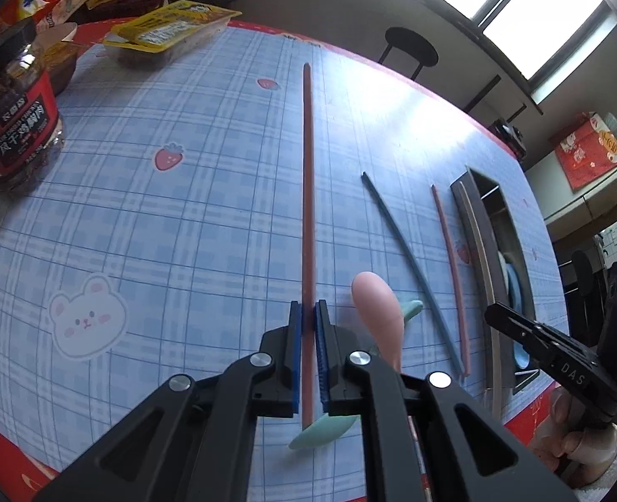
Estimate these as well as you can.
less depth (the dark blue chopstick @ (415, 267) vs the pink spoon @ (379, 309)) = pink spoon
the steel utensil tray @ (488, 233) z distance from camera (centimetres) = 24.6
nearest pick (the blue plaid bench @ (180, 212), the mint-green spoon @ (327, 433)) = mint-green spoon
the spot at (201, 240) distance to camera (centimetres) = 16.8
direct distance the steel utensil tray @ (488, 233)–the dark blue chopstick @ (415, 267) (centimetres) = 11.5
